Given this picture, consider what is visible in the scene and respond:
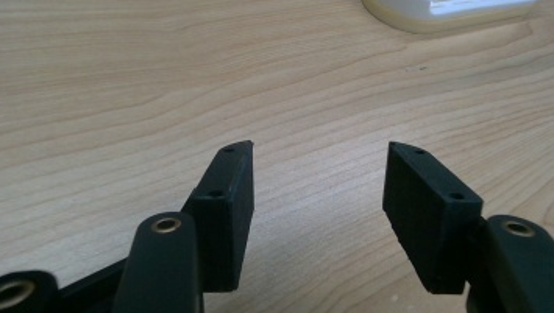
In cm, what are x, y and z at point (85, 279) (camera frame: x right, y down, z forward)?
(-3.6, 2.3, 6.5)

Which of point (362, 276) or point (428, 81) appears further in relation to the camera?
point (428, 81)

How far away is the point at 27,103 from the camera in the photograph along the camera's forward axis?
0.152m

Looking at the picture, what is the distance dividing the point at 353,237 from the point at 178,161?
80mm

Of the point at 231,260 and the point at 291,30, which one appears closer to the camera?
the point at 231,260

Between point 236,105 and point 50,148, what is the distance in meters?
0.081

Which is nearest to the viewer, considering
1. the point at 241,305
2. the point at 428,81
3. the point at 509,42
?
the point at 241,305

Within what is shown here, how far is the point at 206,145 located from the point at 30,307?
0.342 ft

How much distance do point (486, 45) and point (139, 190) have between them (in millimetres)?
248

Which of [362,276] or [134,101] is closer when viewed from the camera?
[362,276]

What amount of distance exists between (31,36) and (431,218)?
0.206 metres

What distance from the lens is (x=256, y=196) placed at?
0.465 feet

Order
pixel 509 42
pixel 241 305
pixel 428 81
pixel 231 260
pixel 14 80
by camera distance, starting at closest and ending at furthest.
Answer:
pixel 231 260
pixel 241 305
pixel 14 80
pixel 428 81
pixel 509 42

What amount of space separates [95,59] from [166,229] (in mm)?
141

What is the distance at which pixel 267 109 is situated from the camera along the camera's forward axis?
0.171m

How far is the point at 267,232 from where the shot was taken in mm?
133

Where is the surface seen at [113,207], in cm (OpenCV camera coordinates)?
(-6.2, 1.9, 13.0)

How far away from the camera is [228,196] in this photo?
0.240 ft

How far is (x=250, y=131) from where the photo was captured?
0.528ft

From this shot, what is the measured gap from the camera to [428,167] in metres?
0.084

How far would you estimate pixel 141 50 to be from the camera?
0.183m

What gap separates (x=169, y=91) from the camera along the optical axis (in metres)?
0.168

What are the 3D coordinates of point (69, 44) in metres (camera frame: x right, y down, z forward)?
(-0.108, -0.059, 0.177)
